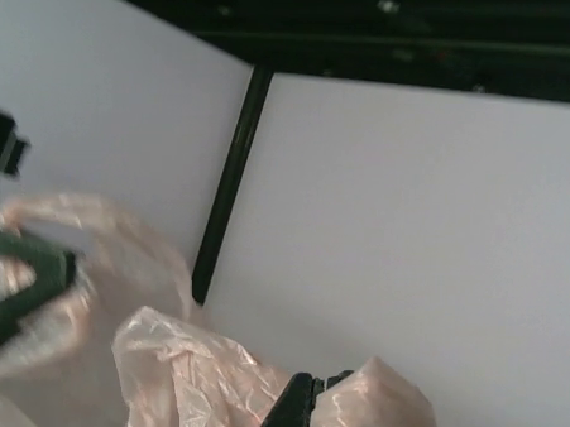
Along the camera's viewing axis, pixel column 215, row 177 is 0.997 m out.
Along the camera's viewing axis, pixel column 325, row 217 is 0.827 m out.
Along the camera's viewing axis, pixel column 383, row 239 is 0.737 m out.
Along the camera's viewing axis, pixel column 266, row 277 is 0.899 m out.
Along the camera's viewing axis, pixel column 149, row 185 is 0.908 m out.
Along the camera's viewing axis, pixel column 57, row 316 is 0.217 m out.
